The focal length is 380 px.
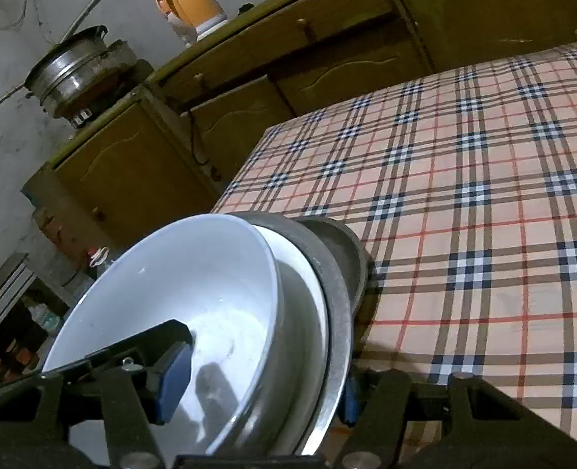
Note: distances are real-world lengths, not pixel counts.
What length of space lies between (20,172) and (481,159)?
2.135 m

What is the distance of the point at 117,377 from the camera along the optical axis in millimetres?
81

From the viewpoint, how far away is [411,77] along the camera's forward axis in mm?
753

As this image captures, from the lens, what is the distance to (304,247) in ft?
0.470

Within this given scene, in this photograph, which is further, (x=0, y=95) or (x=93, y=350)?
(x=0, y=95)

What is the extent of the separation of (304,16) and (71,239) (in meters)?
1.486

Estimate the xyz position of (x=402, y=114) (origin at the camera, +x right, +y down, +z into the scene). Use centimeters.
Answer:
(17.5, -18.1, 54.0)

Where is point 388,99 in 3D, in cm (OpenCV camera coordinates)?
(17.3, -23.1, 60.6)

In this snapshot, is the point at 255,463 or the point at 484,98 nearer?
the point at 255,463

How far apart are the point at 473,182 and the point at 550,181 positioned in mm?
86

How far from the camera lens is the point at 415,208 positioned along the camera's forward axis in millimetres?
381

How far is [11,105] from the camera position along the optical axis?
1.638m

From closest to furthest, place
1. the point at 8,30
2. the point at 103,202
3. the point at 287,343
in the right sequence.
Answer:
the point at 287,343, the point at 103,202, the point at 8,30

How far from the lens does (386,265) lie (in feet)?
1.139

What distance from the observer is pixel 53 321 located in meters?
1.265

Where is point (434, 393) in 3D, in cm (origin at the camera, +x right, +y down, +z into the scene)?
(3.7, 3.9, 8.4)

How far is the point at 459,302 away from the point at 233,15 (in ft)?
4.464

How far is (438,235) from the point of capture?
338 millimetres

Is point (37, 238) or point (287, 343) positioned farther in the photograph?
point (37, 238)

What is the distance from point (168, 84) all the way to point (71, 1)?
3.527ft

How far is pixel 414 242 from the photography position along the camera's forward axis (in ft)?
1.148

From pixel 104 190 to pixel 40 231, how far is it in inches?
38.15

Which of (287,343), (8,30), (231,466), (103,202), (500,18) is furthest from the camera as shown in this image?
(8,30)
